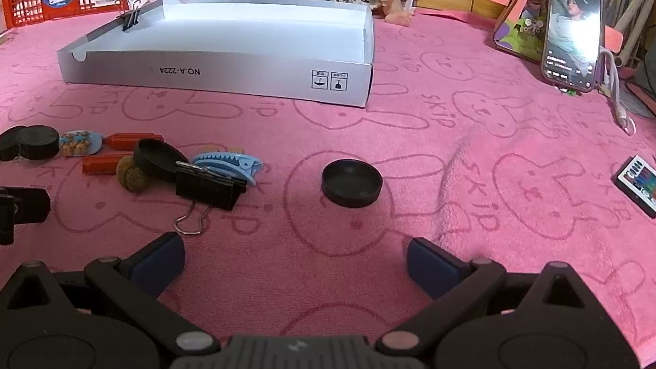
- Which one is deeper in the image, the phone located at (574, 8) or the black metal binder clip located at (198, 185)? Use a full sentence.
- In terms of distance to the camera, between the black metal binder clip located at (198, 185) and the phone located at (574, 8) the larger belongs to the phone.
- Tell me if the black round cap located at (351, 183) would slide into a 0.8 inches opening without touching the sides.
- nope
